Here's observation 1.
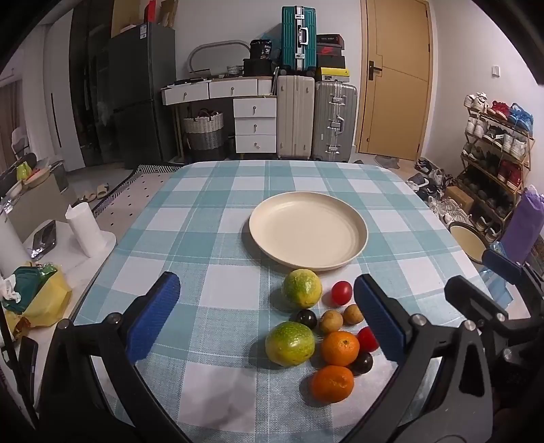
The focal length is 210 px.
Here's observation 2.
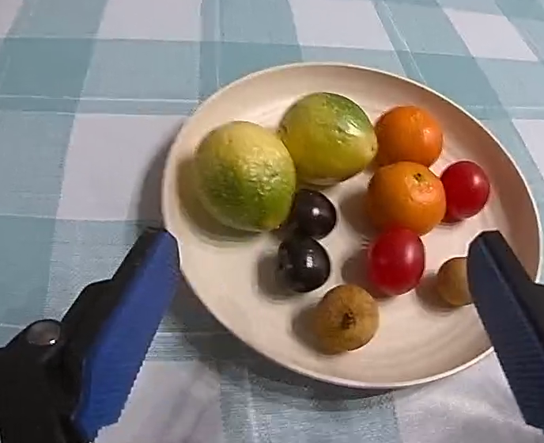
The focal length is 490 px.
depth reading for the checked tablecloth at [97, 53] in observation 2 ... 12.0 inches
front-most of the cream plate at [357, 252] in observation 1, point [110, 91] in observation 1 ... The cream plate at [357, 252] in observation 1
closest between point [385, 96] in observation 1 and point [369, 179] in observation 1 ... Point [369, 179] in observation 1
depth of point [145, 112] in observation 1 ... 57.2 inches
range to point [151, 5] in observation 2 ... 13.6 inches
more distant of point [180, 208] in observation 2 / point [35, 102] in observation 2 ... Point [35, 102] in observation 2
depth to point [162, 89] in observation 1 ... 54.4 inches
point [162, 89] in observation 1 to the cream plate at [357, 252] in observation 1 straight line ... 73.2 inches
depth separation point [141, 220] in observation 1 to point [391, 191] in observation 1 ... 3.9 inches
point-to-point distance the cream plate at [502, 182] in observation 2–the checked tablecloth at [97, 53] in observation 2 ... 10.9 inches
